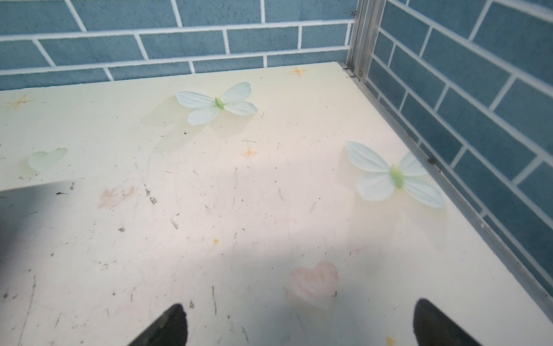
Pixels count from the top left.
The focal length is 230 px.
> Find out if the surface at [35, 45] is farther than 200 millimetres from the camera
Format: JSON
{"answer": true}
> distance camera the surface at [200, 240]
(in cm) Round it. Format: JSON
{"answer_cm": 20}
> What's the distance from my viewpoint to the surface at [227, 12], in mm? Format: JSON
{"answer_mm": 362}
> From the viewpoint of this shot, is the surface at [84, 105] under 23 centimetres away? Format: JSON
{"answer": false}
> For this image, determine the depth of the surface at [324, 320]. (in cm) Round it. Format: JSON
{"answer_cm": 16}
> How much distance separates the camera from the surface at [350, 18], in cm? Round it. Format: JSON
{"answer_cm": 40}
